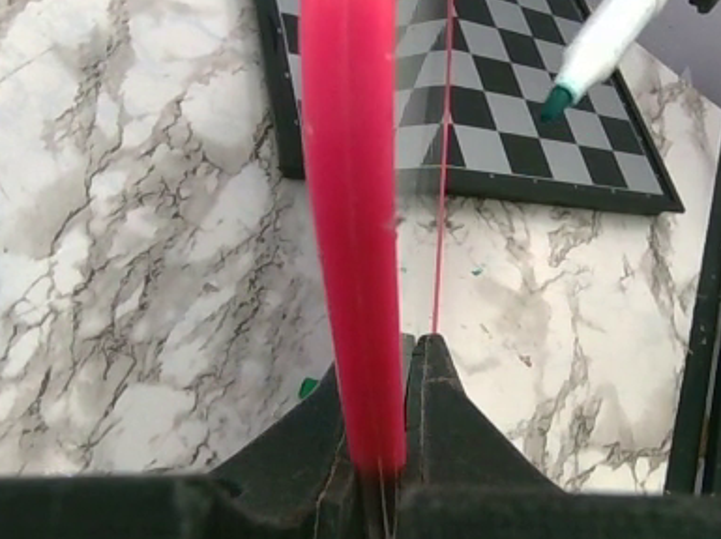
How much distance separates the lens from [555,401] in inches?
16.31

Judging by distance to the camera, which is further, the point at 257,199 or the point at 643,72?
the point at 643,72

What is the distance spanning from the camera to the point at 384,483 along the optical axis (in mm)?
85

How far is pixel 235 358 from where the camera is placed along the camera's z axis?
0.349m

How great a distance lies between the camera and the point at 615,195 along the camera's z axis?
50.7cm

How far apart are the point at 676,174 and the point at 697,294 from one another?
12.2 centimetres

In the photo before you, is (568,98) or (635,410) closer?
(568,98)

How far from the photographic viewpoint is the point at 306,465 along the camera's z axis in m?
0.085

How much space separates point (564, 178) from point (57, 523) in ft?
1.591

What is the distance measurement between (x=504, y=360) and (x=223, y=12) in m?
0.276

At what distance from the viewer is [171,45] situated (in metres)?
0.434

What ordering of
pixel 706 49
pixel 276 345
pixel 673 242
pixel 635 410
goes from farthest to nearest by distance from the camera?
pixel 706 49
pixel 673 242
pixel 635 410
pixel 276 345

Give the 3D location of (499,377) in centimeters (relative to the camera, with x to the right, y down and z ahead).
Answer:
(7.8, 6.0, 40.7)

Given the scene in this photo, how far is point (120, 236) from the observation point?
0.358 m

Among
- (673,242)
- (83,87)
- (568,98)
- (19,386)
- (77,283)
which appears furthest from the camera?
(673,242)

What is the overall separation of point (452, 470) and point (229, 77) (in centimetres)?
39.2

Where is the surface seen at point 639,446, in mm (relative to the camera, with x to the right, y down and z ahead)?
(166, 105, 423)

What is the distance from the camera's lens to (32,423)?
0.986 ft

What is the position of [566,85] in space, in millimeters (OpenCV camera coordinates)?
(31, -27, 107)

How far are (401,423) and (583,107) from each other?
0.509 metres

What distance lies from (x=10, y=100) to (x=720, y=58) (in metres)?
0.649

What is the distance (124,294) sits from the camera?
34.4 cm

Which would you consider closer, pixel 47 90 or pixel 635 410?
pixel 47 90
